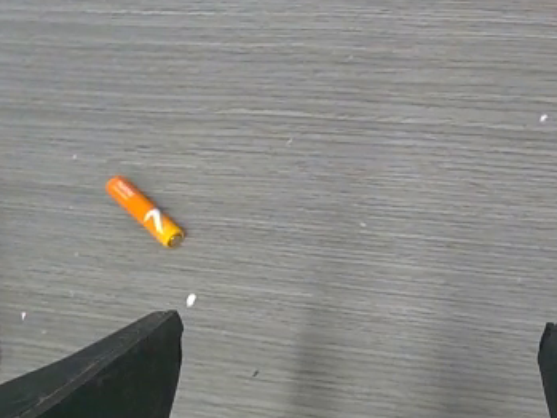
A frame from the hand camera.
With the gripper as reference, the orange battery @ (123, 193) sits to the left.
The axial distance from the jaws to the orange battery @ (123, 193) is 11.9 cm.
